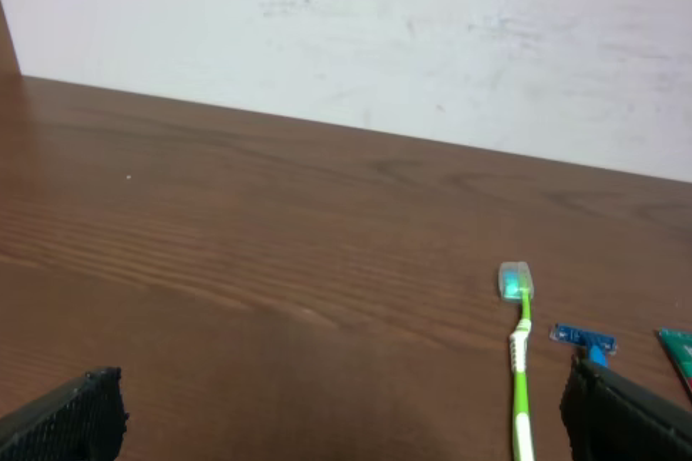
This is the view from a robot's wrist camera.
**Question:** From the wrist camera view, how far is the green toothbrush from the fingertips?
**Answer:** 29.6 centimetres

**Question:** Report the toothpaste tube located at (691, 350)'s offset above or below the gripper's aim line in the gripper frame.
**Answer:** 14.4 centimetres down

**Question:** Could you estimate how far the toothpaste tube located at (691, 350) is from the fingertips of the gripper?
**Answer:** 33.4 centimetres

